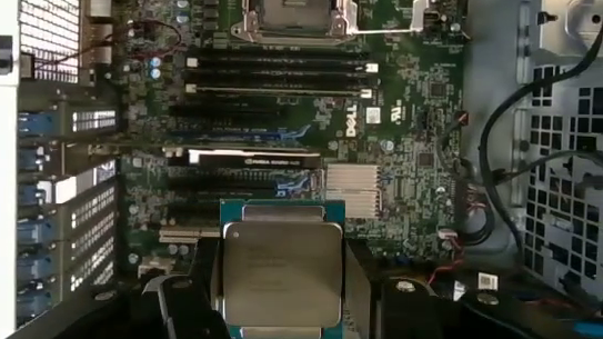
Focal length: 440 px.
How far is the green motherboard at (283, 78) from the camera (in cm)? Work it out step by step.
Real span ≈ 28.7 cm
Opposite edges: (117, 78), (462, 78)
Span in pixels = 462 - 117 = 345 px
Depth = focal length × real span / span in pixels = 440 × 28.7 / 345 = 36.6 cm
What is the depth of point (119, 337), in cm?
10.0
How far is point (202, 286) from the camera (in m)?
0.113
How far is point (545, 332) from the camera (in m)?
0.092
